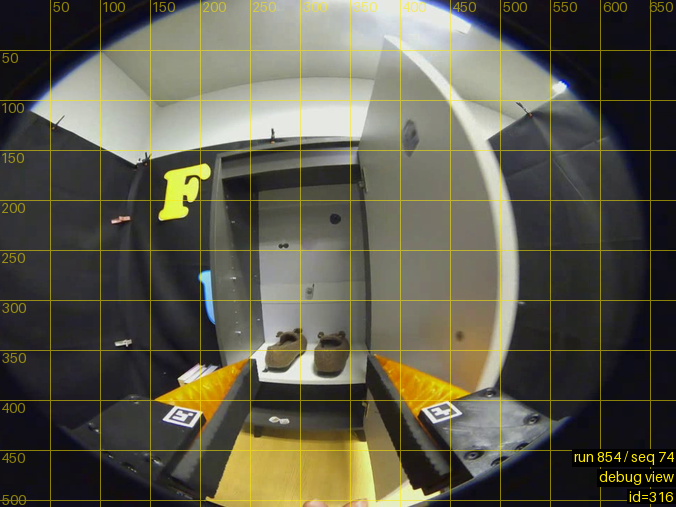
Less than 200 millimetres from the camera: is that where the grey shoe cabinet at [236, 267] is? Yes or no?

no

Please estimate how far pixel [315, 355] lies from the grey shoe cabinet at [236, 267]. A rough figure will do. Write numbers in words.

three hundred sixteen millimetres

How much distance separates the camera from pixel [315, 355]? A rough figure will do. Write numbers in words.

four hundred seventy-four millimetres

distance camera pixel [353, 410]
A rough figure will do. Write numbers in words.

five hundred twenty millimetres

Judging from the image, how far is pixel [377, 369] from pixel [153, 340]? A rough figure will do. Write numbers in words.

one thousand fifteen millimetres

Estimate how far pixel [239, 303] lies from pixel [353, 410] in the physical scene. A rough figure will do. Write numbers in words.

four hundred eighty-one millimetres

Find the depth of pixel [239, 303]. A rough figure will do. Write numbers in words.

five hundred thirty-six millimetres

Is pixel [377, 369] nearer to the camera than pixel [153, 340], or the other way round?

pixel [377, 369]

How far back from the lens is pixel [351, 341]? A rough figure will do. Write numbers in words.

seven hundred eight millimetres

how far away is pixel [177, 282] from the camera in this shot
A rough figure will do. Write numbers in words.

seven hundred thirty-seven millimetres

